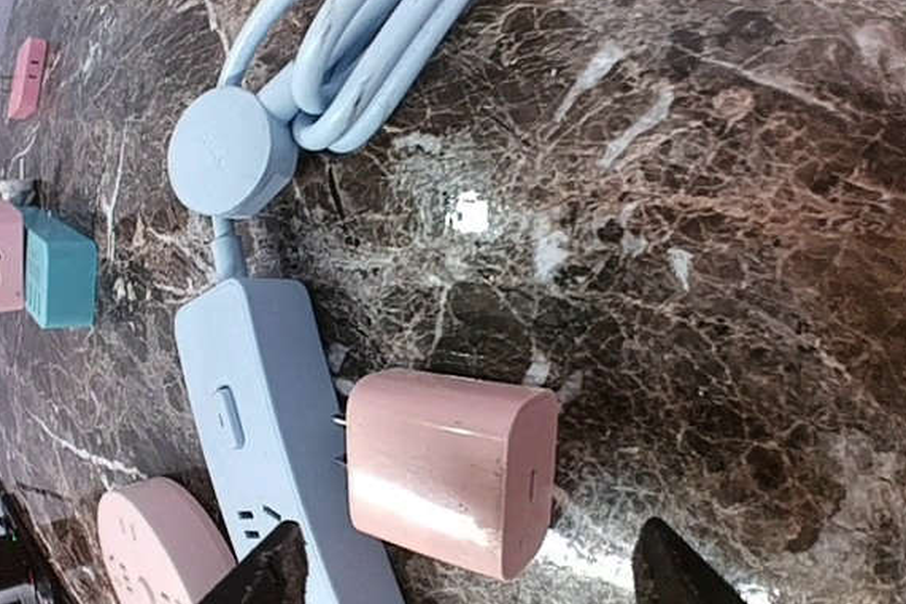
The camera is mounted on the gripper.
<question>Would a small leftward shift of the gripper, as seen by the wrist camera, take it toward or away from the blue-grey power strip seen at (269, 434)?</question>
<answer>Toward</answer>
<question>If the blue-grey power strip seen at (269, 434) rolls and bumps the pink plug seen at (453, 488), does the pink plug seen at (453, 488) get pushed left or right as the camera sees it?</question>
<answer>Right</answer>
